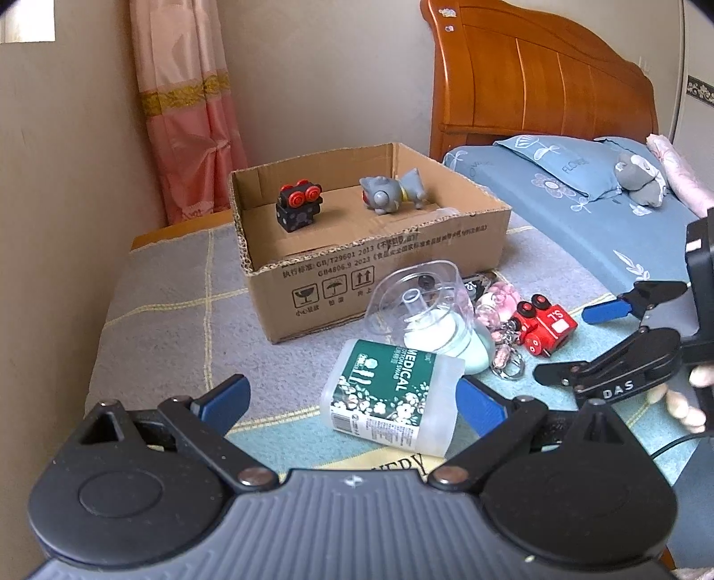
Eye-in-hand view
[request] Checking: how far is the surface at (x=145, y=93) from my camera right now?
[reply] about 21.1 inches
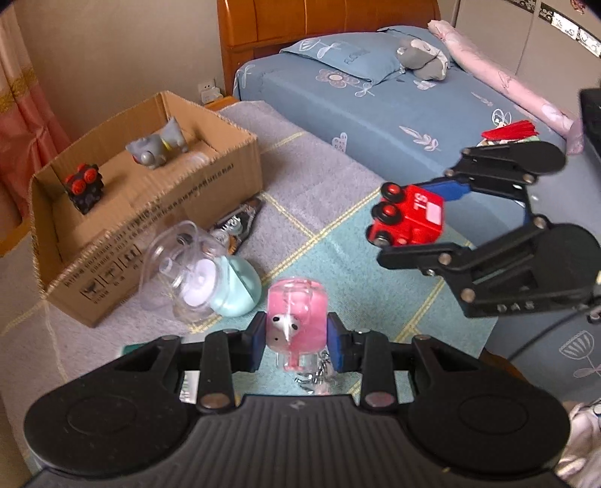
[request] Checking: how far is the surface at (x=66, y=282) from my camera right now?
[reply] about 6.6 inches
